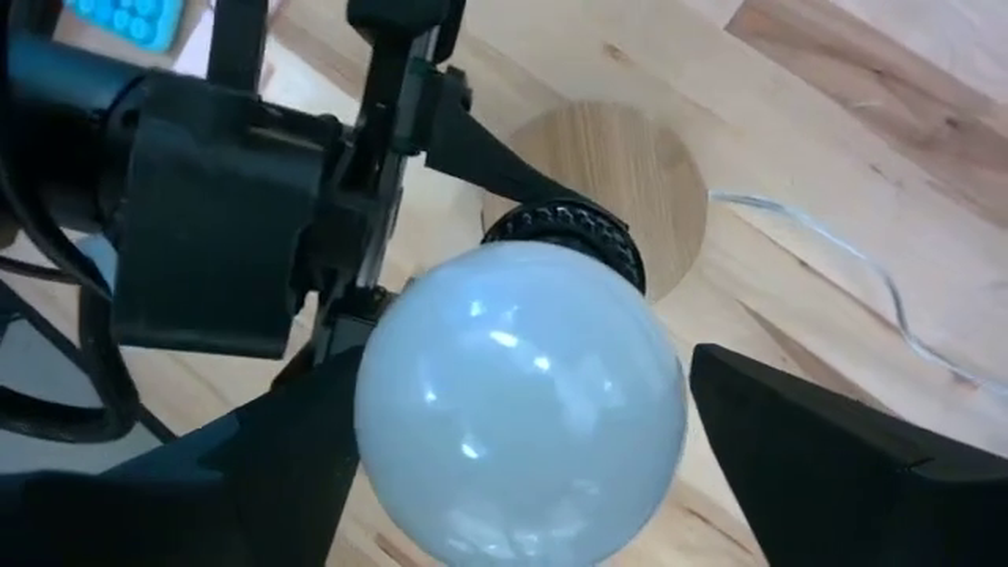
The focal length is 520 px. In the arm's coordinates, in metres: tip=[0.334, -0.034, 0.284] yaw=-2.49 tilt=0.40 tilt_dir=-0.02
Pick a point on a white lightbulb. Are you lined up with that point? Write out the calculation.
White lightbulb: at (520, 411)
Where the gripper would land: (551, 370)
Offset right in the picture ≈ 0.002 m
Offset up in the picture ≈ 0.001 m
Picture right, in the arm's axes = (cos(yaw), sin(yaw)) = (cos(-2.49), sin(-2.49)) = (-0.795, -0.606)
Picture up, in the arm's axes = (-sin(yaw), cos(yaw)) = (0.606, -0.795)
Move = offset right · picture right + offset up · picture up = 0.002 · (-0.795, -0.606) + 0.001 · (0.606, -0.795) = (-0.001, -0.002) m
New position = tip + move = (0.334, -0.034) + (-0.001, -0.002) = (0.333, -0.036) m
Distance to move = √((-0.001)² + (-0.002)²) = 0.002 m
Lined up (within 0.02 m)? 0.002 < 0.02, so yes
